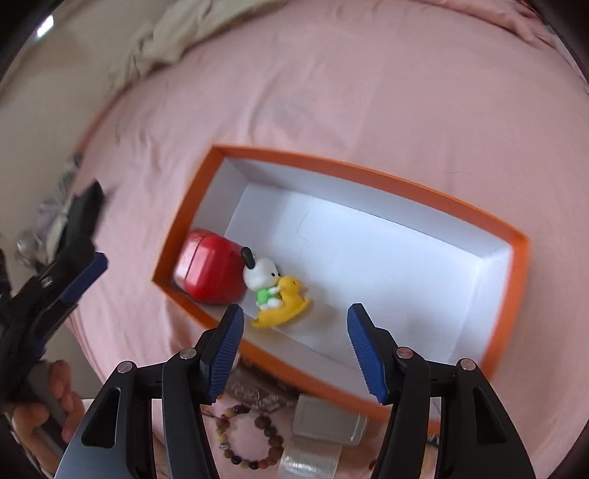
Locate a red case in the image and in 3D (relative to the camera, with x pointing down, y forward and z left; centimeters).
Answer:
(207, 271), at (1.5, 15.7, 6.3)

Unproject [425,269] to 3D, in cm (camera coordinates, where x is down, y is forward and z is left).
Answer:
(1.5, 15.5, -10.2)

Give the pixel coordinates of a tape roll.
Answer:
[309, 460]

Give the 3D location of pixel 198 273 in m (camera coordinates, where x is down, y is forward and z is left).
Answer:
(0.017, 0.157, 0.070)

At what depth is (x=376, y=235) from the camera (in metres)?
0.174

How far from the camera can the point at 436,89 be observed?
0.189 meters

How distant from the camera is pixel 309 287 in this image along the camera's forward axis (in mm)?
182

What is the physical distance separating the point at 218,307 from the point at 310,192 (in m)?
0.126

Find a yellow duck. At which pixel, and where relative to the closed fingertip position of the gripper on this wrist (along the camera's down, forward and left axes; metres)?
(289, 303), offset (0.001, 0.029, 0.005)

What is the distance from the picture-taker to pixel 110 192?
33.7 centimetres

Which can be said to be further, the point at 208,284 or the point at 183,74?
the point at 183,74

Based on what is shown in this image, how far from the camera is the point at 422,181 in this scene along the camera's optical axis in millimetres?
173

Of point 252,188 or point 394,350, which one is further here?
point 252,188

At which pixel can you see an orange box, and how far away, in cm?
[368,172], 12.7 cm

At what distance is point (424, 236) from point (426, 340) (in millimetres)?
82

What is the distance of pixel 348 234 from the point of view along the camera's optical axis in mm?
182

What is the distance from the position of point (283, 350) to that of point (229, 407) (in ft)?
0.310

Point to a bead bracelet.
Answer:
(250, 438)

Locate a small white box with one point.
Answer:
[327, 418]

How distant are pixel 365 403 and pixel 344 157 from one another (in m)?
0.206

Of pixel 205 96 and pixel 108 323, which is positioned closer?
pixel 108 323

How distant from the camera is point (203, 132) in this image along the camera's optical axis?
284 mm

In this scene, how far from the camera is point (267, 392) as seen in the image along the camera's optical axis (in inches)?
5.52
